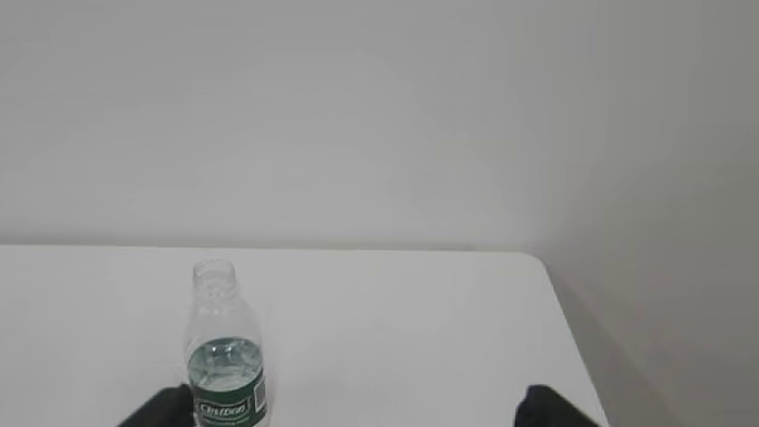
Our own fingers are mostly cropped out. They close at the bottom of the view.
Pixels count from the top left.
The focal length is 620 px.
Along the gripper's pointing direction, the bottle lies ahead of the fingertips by 29.1 cm.
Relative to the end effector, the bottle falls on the left.
